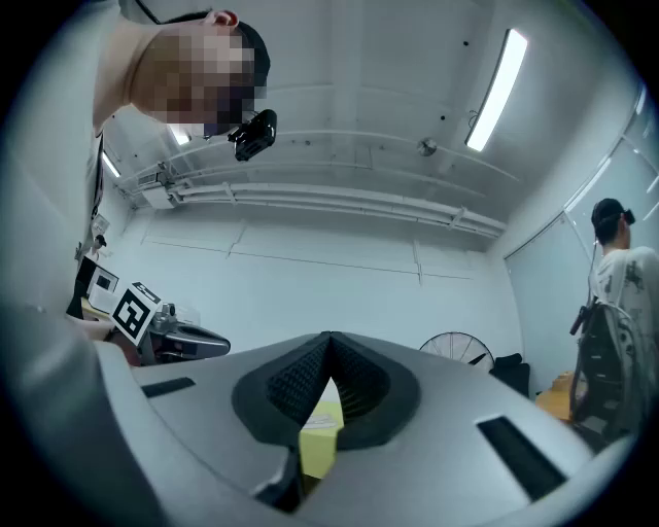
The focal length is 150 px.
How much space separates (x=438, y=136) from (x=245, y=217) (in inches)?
125.47

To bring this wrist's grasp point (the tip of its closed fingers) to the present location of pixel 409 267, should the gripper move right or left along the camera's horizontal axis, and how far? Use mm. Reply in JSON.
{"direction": "right", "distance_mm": 1007}

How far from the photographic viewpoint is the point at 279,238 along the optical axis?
210.2cm

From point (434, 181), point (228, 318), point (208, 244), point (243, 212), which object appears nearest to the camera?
point (228, 318)

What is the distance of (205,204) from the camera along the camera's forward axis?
8.340 ft

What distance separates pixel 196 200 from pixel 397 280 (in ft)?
10.417

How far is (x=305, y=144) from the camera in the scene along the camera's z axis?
2067 mm

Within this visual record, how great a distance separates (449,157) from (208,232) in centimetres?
396.0

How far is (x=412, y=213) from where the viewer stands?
5.660ft

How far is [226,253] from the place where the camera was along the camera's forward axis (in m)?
1.972

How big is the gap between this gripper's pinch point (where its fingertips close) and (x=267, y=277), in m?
1.874

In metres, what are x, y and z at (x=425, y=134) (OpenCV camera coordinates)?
(1.335, -1.771, 1.644)

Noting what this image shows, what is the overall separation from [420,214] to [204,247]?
122.03 inches

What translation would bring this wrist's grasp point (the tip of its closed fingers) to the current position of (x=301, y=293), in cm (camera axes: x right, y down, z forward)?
(-33.0, 33.4, 160.4)

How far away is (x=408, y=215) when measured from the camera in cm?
178.3

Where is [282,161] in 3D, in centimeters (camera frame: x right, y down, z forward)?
(-81.3, -165.1, 229.7)

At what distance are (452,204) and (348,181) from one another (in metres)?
1.927

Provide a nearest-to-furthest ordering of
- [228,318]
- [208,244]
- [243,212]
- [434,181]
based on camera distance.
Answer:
[228,318], [434,181], [208,244], [243,212]

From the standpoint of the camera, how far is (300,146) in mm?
2095

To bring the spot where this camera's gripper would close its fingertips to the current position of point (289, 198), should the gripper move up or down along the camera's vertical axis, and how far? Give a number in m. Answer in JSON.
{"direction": "up", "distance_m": 0.804}

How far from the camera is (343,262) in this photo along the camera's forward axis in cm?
190.6

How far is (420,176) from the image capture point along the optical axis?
69.66 inches

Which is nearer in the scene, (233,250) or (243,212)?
(233,250)

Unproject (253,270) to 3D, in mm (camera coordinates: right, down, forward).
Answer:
(-980, 135, 1852)

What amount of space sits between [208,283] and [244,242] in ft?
2.485

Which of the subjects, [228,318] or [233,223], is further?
[233,223]

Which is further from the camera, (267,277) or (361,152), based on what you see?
(361,152)
